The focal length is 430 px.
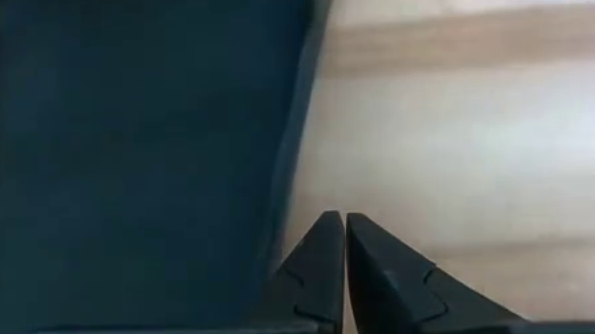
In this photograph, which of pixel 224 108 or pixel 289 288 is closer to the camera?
pixel 289 288

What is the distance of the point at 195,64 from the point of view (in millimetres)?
152

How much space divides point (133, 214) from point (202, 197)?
0.03 meters

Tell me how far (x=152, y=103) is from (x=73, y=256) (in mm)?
59

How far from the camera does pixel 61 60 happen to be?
159 mm

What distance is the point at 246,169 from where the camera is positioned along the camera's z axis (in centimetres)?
14.5

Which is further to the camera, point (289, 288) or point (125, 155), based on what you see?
point (125, 155)

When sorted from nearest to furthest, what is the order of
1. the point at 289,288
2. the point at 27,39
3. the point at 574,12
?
the point at 289,288
the point at 574,12
the point at 27,39

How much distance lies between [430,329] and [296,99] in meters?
0.10

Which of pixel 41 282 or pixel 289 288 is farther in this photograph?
pixel 41 282

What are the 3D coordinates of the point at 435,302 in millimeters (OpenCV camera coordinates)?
(20, 20, 63)

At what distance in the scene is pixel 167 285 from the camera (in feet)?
0.47

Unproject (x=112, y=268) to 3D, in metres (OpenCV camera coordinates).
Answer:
(-0.062, 0.034, 0.147)

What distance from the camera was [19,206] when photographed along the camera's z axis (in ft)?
0.51

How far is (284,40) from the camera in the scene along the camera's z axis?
0.15m

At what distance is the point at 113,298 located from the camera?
14.6cm

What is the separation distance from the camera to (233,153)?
0.479 feet

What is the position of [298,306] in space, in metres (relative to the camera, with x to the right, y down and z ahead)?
(0.000, 0.020, 0.061)

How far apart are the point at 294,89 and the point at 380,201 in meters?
0.05

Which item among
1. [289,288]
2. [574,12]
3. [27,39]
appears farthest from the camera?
[27,39]

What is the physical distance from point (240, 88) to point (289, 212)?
1.80 inches

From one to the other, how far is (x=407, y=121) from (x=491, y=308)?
0.08 metres

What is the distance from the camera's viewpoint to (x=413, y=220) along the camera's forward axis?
5.19 inches
